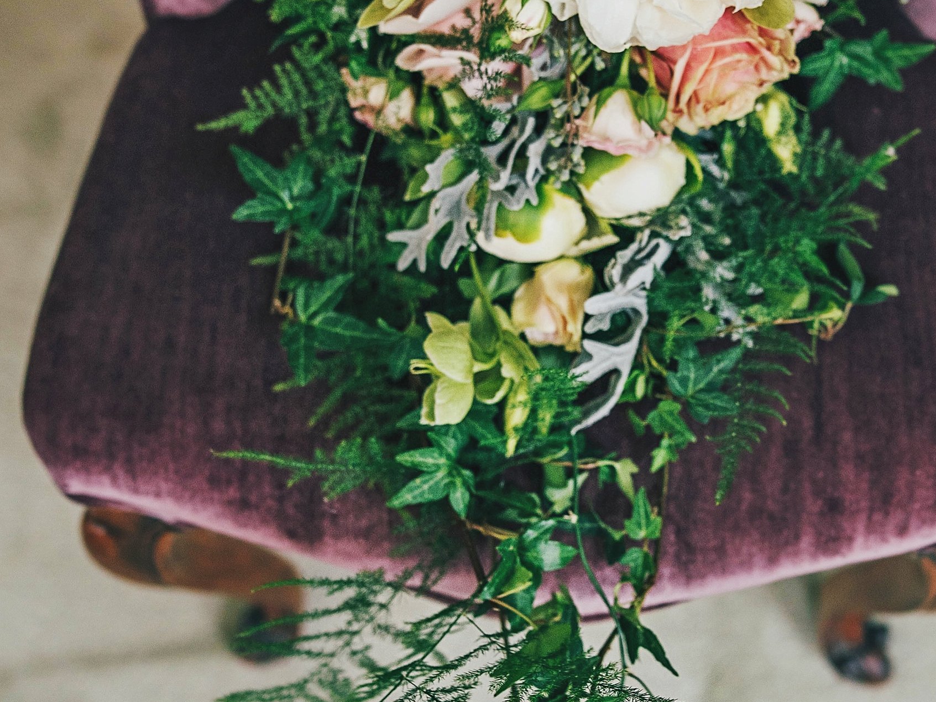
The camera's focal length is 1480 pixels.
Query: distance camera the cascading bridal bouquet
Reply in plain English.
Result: Roughly 640 mm.
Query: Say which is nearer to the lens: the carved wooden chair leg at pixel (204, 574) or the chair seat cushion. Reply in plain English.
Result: The chair seat cushion, by the look of it.
